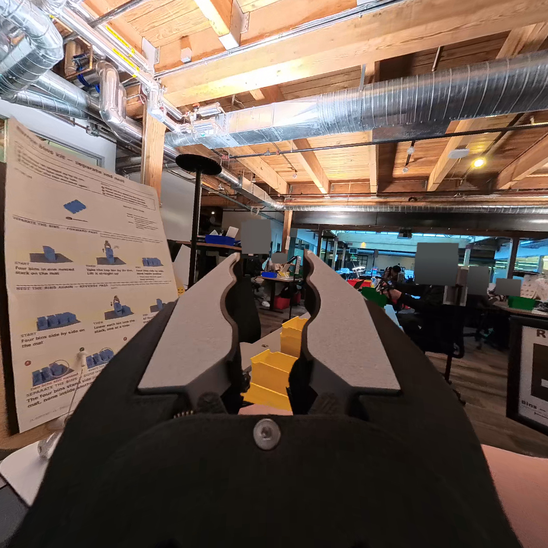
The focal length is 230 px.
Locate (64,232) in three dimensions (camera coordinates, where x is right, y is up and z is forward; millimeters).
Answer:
(-346, 68, 380)

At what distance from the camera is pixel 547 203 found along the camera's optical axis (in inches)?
181.57

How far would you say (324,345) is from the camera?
0.244 ft

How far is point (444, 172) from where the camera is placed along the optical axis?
169.95 inches

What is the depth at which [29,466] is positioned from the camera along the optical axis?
0.384 meters

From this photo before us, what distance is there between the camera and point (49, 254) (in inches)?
13.98

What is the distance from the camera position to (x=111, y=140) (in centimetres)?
353.1

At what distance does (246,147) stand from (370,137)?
2.359 metres

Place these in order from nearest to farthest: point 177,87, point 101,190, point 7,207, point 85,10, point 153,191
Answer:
point 7,207 → point 101,190 → point 153,191 → point 85,10 → point 177,87

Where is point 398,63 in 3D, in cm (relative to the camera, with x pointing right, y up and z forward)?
(141.0, 238.0, 260.3)

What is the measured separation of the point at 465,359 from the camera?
10.631 ft

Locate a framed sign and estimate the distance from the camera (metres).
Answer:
(531, 376), 0.651 metres

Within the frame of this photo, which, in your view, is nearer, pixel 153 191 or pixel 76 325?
pixel 76 325

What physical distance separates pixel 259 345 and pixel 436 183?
557.3 cm

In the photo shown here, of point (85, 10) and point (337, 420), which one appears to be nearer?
point (337, 420)

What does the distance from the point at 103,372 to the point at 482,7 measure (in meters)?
2.719

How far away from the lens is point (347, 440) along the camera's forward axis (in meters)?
0.049

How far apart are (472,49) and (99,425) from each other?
3.851 metres
